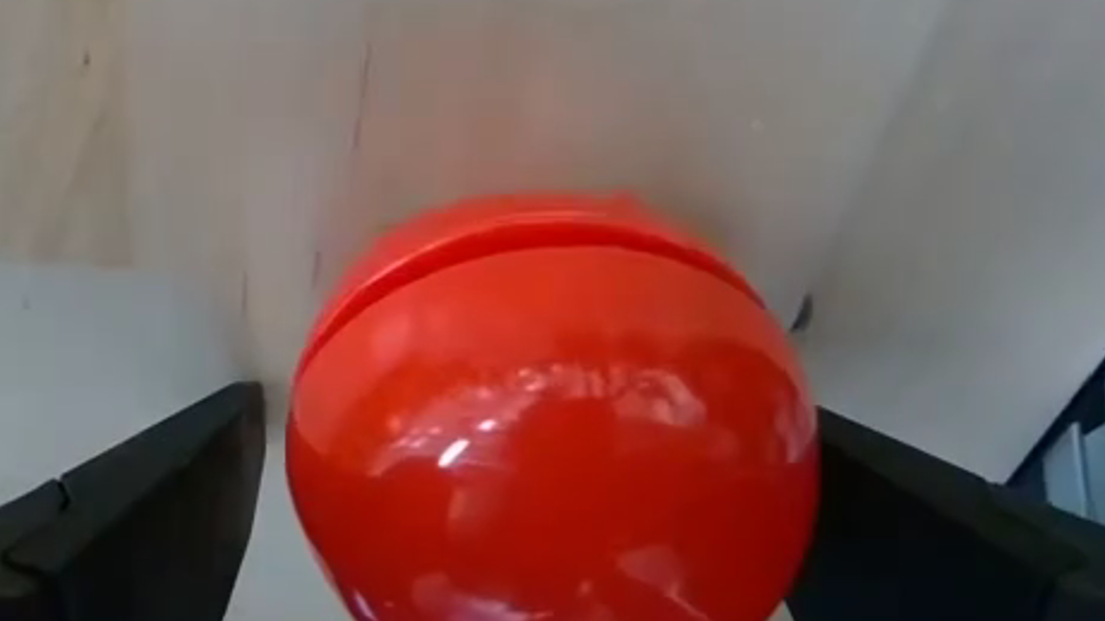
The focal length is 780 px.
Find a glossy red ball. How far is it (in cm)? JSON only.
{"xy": [550, 449], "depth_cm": 6.6}
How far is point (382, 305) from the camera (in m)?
0.073
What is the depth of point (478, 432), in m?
0.067
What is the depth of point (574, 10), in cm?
8.2
